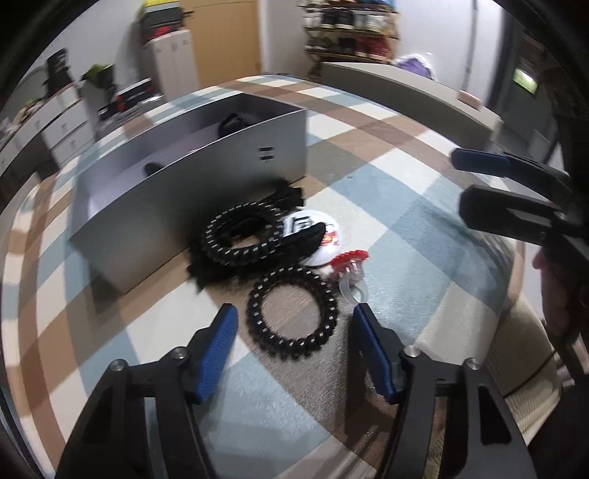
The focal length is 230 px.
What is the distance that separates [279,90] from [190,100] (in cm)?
21.0

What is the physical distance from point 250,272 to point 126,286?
9.6 centimetres

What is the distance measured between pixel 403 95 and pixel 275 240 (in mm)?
425

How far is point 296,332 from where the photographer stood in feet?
0.40

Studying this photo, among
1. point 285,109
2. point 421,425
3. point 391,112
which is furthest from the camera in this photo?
point 391,112

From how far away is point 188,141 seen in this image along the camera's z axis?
7.31 inches

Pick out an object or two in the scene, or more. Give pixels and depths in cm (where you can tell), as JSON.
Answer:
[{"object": "white round badge", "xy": [329, 250], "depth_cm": 14.7}, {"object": "black beaded bracelet", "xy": [292, 313]}]

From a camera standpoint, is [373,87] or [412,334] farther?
[373,87]

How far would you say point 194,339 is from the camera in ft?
0.27

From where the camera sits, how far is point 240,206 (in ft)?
0.49

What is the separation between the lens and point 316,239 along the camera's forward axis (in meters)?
0.14

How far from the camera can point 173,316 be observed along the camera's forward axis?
12.6 centimetres

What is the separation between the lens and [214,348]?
8.3cm

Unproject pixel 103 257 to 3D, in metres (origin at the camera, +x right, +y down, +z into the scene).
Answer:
(-0.119, 0.004, 0.103)

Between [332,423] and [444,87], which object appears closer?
[332,423]

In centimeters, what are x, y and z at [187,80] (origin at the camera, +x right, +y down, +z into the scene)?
(-75.7, -120.2, 111.3)

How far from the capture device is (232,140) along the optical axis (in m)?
0.12

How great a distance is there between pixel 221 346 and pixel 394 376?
0.07 meters
